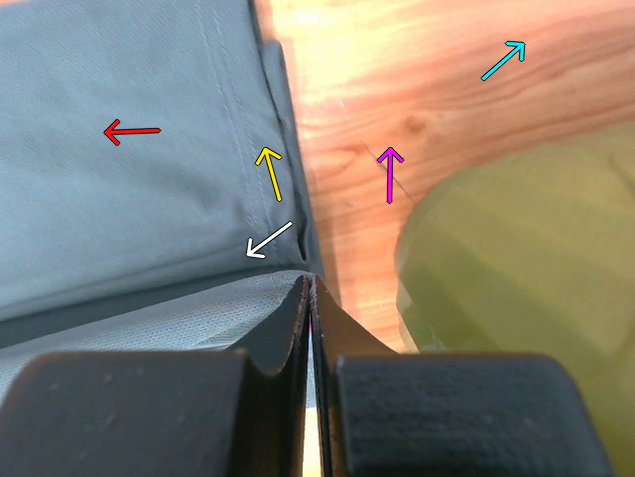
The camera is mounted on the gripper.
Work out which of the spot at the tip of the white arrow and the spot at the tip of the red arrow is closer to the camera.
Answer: the spot at the tip of the red arrow
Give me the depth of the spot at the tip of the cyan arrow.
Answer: approximately 17.2 centimetres
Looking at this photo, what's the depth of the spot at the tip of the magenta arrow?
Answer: approximately 18.4 centimetres
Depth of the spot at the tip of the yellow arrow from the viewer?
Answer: approximately 17.8 centimetres
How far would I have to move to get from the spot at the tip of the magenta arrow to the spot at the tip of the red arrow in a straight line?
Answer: approximately 12.9 centimetres
